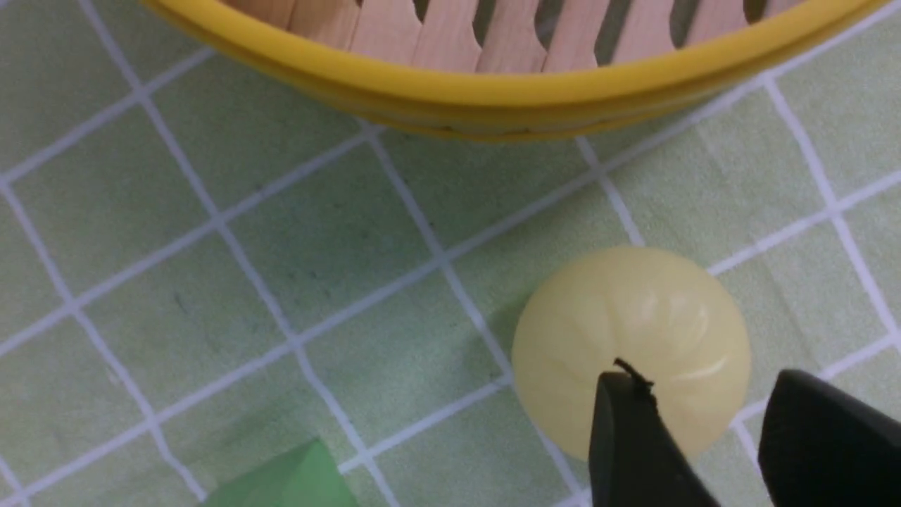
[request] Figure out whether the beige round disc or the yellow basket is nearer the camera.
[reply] Of the yellow basket and the beige round disc, the shallower in depth is the yellow basket.
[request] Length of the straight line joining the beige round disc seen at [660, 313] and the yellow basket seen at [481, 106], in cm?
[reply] Measured point to point, the beige round disc seen at [660, 313] and the yellow basket seen at [481, 106] are 6.4 centimeters apart.
